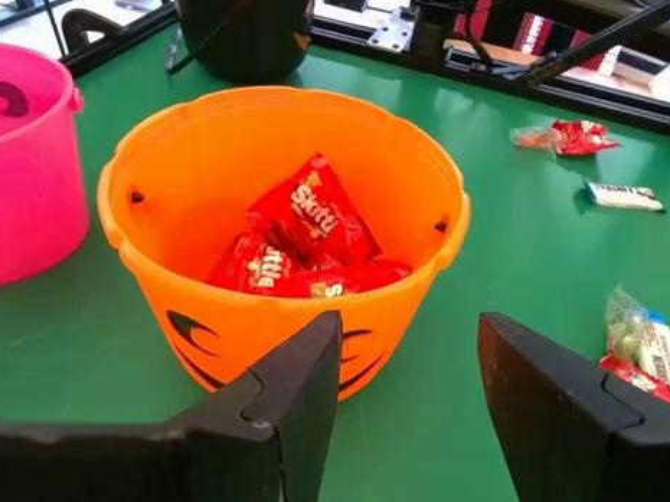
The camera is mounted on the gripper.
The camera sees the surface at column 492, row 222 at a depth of 433 mm.
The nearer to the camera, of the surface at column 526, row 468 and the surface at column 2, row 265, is the surface at column 526, row 468.
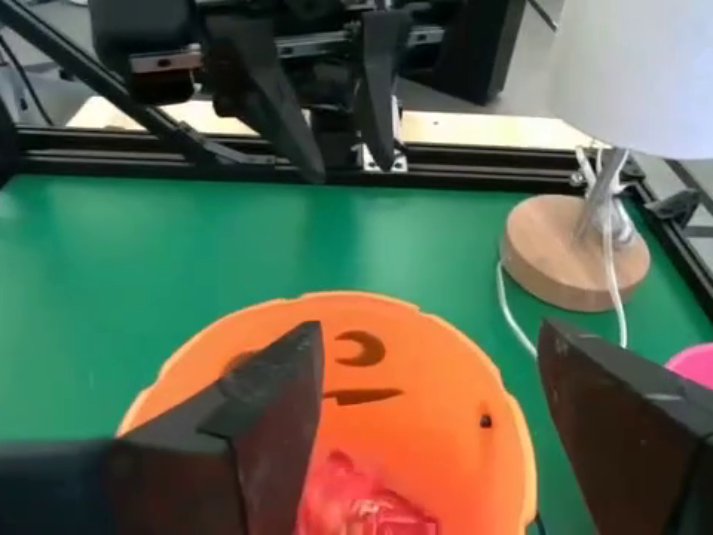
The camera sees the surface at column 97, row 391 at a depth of 364 mm.
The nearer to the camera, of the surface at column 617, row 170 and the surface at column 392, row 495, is the surface at column 392, row 495.
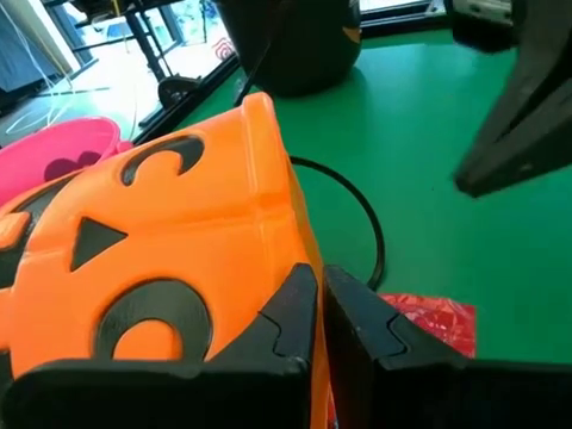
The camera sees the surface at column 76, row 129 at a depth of 291 mm.
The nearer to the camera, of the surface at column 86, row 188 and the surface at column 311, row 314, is the surface at column 311, row 314.
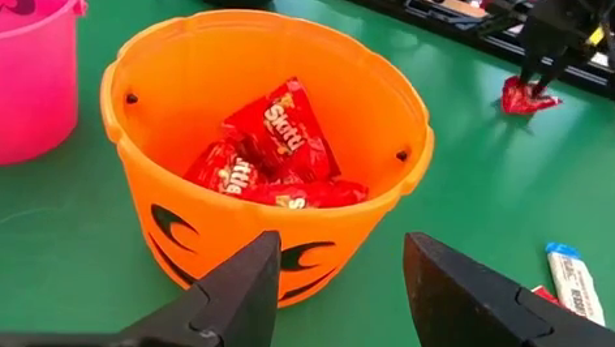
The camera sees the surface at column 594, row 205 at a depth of 449 mm.
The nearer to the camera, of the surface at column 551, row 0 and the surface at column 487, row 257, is the surface at column 487, row 257.
